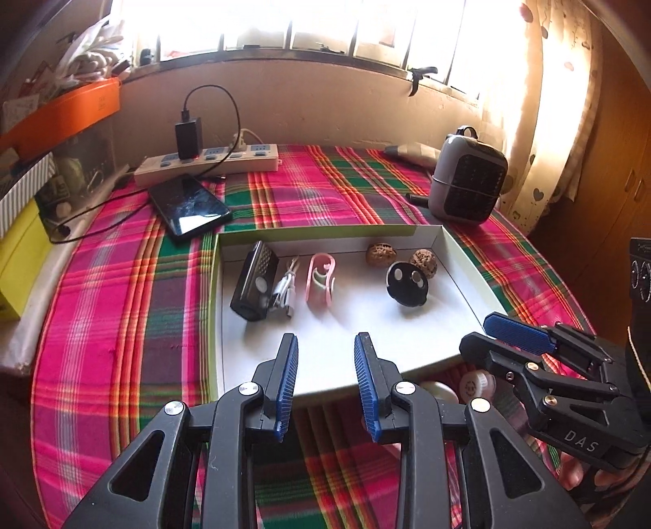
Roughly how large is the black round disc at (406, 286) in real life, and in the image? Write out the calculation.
Physical size ≈ 4.0 cm
Edge pixels: (405, 306), (409, 262)
Size in the image = sqrt((409 - 405)^2 + (306 - 262)^2) = 44 px
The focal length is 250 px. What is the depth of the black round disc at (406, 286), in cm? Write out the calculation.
Depth = focal length * physical size / size in the image = 250 * 4.0 / 44 = 22.7 cm
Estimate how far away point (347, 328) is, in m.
0.199
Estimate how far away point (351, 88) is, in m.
0.442
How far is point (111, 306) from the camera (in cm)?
17.2
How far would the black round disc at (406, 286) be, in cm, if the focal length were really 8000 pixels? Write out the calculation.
Depth = focal length * physical size / size in the image = 8000 * 4.0 / 44 = 727.3 cm
